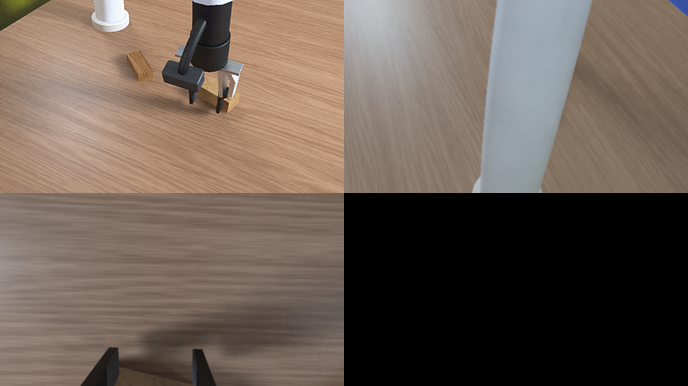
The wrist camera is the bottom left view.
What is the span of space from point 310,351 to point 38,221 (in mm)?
187

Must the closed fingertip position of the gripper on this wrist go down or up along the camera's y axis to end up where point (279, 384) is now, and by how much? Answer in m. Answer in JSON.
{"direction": "down", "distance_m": 0.023}

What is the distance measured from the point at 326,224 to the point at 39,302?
0.17m

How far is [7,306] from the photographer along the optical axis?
0.14 metres

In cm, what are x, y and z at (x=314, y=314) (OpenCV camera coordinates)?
(9.0, 1.6, 14.4)

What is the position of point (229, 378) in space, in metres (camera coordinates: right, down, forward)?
(0.041, 0.063, 0.160)

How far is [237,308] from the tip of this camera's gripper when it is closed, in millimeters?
61

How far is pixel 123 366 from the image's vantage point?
157mm

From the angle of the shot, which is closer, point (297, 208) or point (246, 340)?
point (297, 208)

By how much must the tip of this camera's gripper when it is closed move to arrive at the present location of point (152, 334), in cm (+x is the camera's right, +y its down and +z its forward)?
(-0.3, -1.6, 0.7)

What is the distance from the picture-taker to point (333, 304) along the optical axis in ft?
0.46

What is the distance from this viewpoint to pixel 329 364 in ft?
0.51

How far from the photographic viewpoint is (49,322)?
0.478 feet

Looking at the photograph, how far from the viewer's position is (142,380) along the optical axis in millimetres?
151

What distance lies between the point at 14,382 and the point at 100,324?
0.264ft

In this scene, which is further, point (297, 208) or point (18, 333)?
point (18, 333)

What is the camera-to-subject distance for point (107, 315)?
14.4cm

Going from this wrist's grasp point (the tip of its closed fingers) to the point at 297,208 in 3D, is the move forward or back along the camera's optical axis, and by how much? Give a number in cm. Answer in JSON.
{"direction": "back", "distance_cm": 1.8}

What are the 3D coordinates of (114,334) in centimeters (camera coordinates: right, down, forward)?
(-3.8, 2.9, 14.8)

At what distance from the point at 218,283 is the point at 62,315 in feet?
0.33

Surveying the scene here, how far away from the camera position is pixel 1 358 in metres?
0.15

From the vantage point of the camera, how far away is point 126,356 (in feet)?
0.51

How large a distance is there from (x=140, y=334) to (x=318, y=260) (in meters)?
0.12
